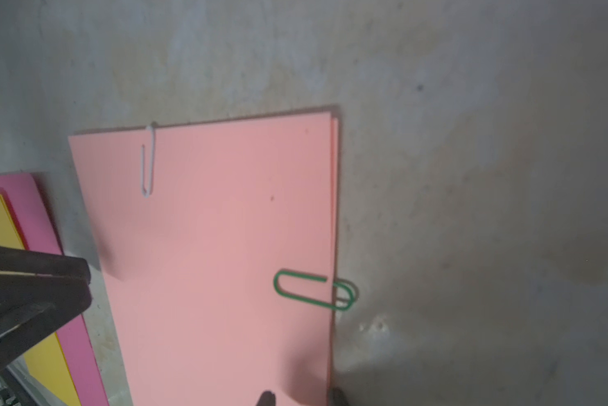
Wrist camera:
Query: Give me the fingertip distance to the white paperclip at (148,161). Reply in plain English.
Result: The white paperclip at (148,161) sits 3.9 in from the gripper's fingertips.
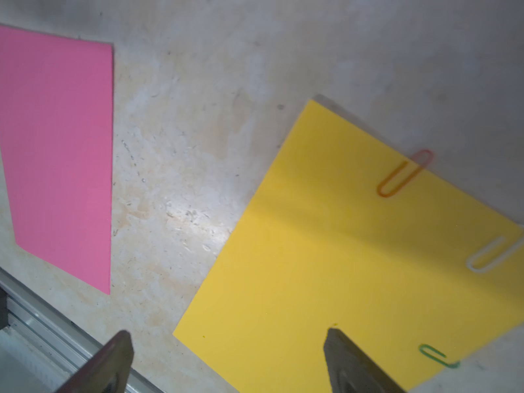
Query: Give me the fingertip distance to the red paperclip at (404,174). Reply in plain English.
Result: The red paperclip at (404,174) sits 4.5 in from the gripper's fingertips.
